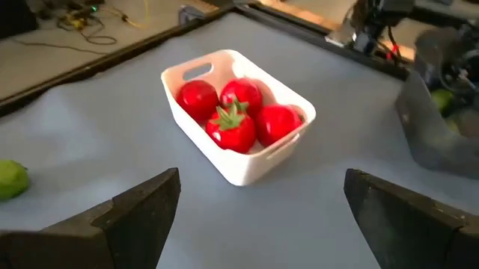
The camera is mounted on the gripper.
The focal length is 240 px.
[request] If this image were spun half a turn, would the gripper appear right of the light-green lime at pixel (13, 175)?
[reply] No
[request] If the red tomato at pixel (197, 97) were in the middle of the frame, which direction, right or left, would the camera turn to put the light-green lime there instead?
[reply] Left
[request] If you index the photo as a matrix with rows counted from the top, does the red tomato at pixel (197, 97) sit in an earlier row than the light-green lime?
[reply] Yes
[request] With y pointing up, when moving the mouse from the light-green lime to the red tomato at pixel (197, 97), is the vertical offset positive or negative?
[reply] Positive
